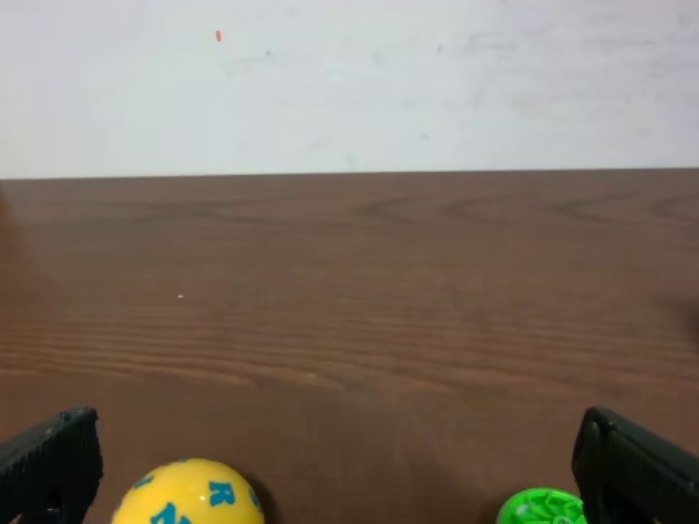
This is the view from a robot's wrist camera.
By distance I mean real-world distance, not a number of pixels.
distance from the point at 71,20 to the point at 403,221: 0.424 m
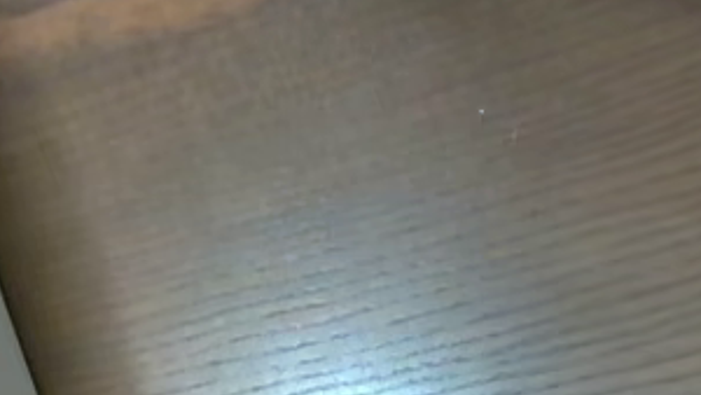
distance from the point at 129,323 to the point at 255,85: 0.090 m
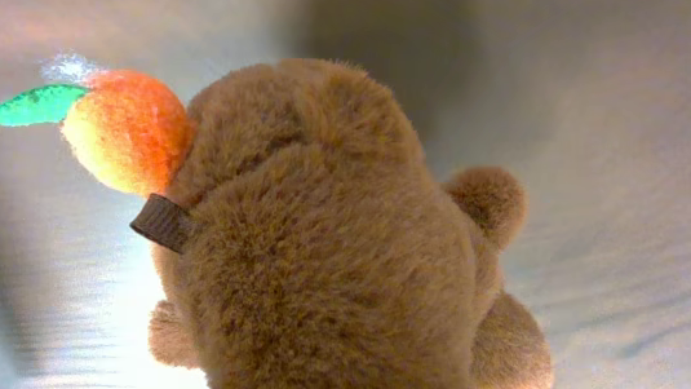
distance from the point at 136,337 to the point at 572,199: 0.225 m
